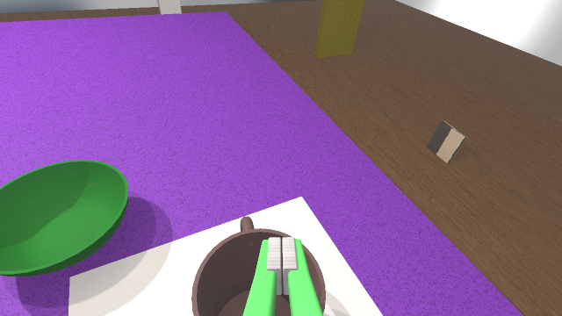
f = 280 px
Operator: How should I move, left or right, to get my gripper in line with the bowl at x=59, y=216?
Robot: Left
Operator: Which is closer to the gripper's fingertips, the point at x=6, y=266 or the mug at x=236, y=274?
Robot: The mug at x=236, y=274
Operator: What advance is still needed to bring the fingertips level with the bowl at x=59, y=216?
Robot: 15.2 centimetres
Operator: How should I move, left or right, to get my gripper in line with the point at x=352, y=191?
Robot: Right
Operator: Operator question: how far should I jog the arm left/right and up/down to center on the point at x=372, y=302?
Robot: Right by 9.3 centimetres and down by 12.1 centimetres
